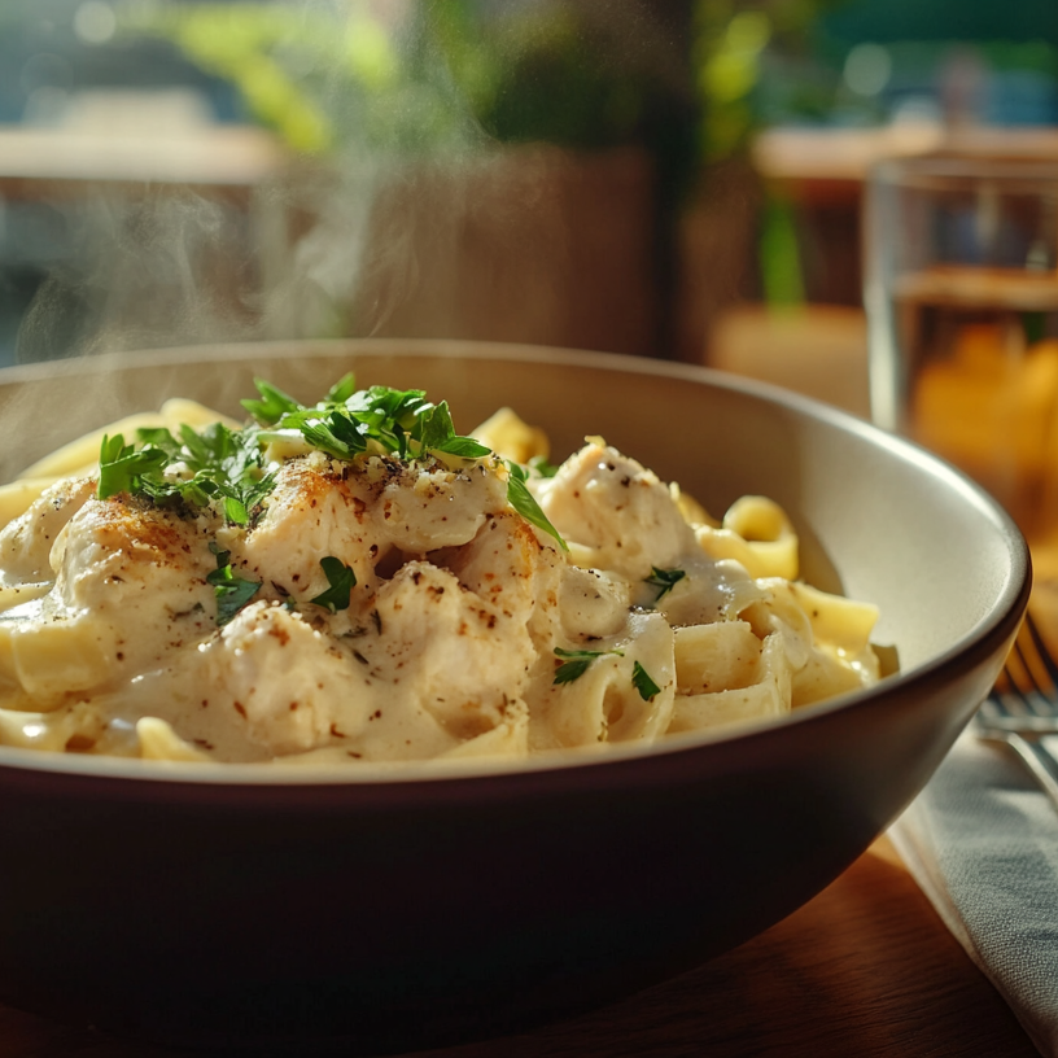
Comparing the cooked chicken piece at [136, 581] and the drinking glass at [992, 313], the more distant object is the drinking glass.
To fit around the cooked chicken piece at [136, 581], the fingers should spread 1.1 inches.
